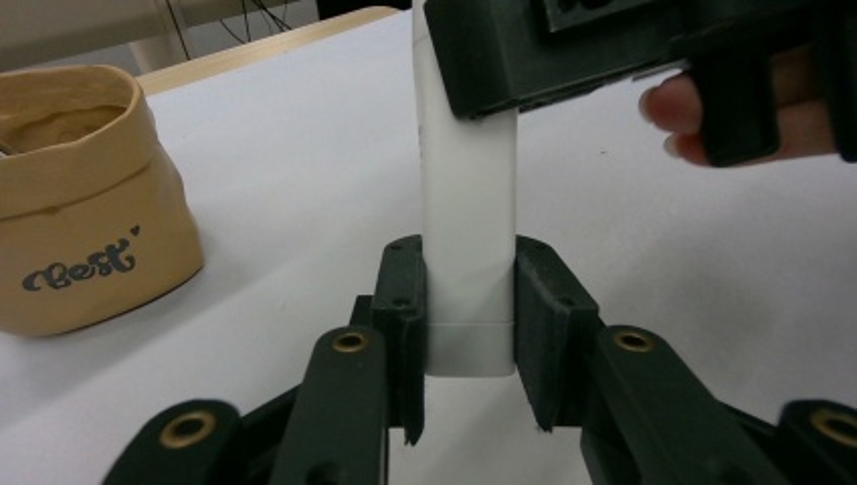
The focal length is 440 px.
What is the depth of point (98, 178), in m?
0.143
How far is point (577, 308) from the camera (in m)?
0.068
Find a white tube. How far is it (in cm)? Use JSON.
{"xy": [465, 146], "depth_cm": 8.0}
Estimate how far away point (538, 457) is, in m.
0.143
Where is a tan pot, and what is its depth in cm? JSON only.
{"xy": [100, 237], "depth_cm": 15.2}
